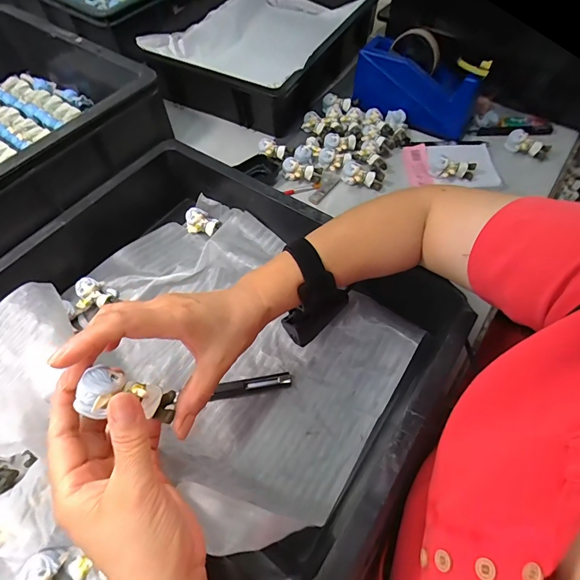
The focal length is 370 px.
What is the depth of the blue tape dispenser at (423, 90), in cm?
57.6
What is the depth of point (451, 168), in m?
0.52
